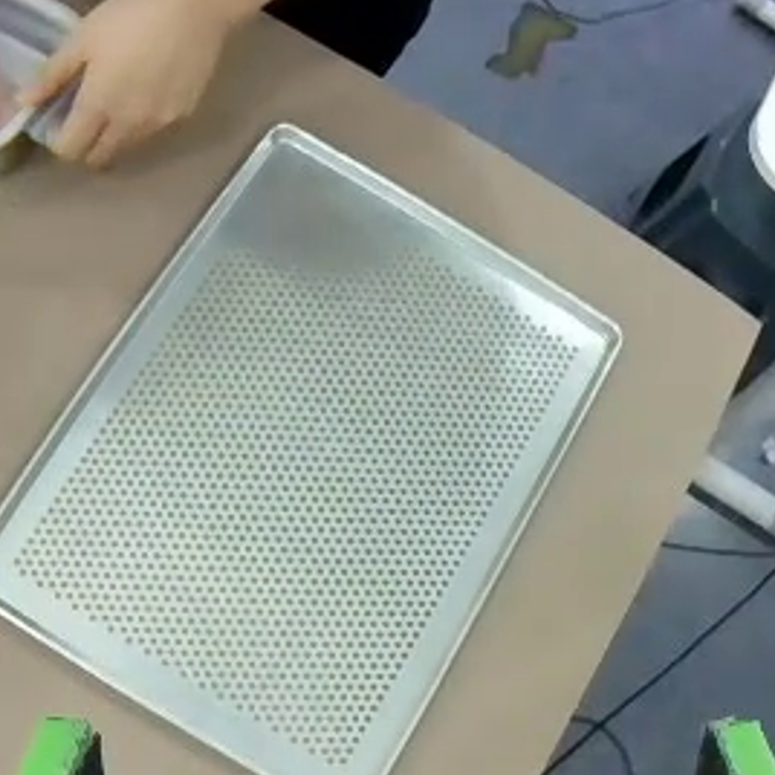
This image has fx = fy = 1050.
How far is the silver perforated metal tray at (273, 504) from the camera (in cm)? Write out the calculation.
Physical size ≈ 40.7 cm
Opposite edges: (150, 710), (449, 221)
Apparent size = sqrt((449 - 150)^2 + (710 - 221)^2) = 573 px
Depth = focal length * physical size / apparent size = 1050 * 40.7 / 573 = 74.6 cm
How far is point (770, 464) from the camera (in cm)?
174.7
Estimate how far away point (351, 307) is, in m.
0.739
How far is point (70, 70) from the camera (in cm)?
63.5
